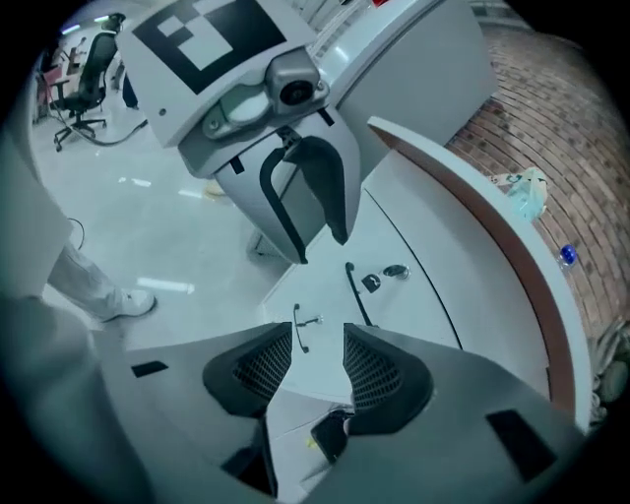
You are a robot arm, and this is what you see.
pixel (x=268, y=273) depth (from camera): 75.5 cm
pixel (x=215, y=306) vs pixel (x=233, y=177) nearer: pixel (x=233, y=177)
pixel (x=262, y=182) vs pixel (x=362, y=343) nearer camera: pixel (x=362, y=343)
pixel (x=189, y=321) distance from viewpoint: 43.9 cm
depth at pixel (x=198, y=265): 57.1 cm
